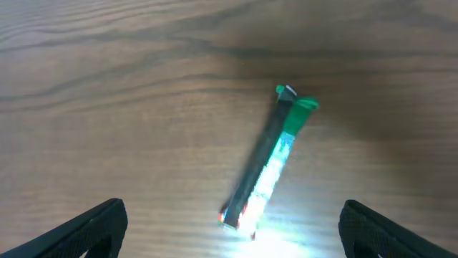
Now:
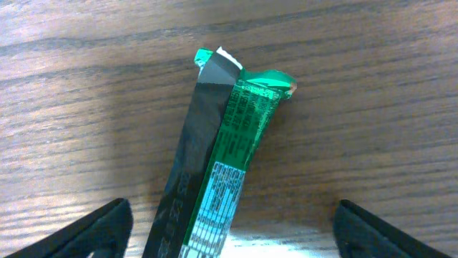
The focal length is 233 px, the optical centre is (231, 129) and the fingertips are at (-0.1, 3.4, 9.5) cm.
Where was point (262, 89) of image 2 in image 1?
[304, 104]
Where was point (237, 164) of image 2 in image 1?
[291, 134]
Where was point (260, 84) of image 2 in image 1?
[304, 102]
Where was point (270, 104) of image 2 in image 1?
[306, 111]
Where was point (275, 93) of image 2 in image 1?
[308, 107]
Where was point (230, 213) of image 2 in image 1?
[285, 154]
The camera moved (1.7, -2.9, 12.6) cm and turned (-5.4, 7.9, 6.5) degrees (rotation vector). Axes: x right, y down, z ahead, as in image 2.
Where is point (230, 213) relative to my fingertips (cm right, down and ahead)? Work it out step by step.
Match in image 1: (285, 154)
Lens distortion: small
With the camera's turn undone = (285, 154) rotated by (5.4, -7.9, -6.5) degrees = (253, 127)
Disparity in y = 127 − 213 = -86 px
Pixels from centre = 127 − 129 = -2 px
Depth = (focal length × move down − pixels from centre × move ahead) ÷ disparity = (233 × (-2.9) − (-2) × 12.6) ÷ (-86) = (-675.7 − (-25.2)) ÷ (-86) = -650.5 ÷ (-86) = 7.6 cm
Right of the camera = (x − centre x) × depth ÷ focal length = (230 − 231) × 7.6 ÷ 233 = 0.0 cm
Down from the camera = (y − centre y) × depth ÷ focal length = (213 − 129) × 7.6 ÷ 233 = 2.7 cm
Offset = (right, down, depth) − fingertips = (0.0, 2.7, 7.6) − (-0.1, 3.4, 9.5) = (0.1, -0.7, -1.9) cm
Would the fingertips close on that exact spot? maybe
